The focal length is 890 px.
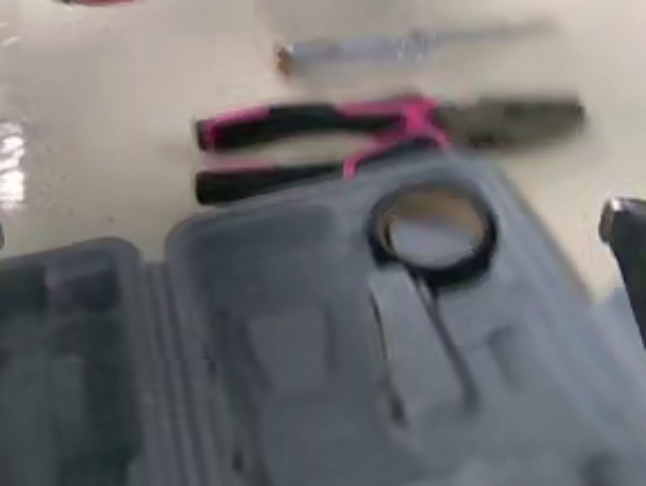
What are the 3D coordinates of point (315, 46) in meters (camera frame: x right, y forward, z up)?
(-0.004, 0.410, 0.093)

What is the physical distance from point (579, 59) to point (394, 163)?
0.397 ft

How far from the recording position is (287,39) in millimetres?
427

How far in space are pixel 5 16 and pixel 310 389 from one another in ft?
1.011

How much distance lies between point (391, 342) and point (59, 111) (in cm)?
20.7

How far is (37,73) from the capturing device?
42.2cm

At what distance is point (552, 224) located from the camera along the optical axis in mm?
323

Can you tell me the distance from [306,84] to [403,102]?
6.1cm

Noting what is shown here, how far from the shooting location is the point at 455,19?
16.88 inches

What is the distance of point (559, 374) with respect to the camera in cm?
26.6

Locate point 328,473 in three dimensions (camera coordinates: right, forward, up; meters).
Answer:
(0.001, 0.249, -0.063)

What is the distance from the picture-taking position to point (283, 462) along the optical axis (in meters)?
0.248

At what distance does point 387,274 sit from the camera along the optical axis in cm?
29.6

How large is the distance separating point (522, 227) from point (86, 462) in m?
0.161

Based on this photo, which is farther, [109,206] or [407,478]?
[109,206]

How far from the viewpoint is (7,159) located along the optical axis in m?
0.375

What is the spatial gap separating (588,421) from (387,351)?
6.0 centimetres

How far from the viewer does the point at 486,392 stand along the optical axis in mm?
264

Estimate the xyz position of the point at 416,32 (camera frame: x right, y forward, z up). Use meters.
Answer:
(0.043, 0.417, 0.100)
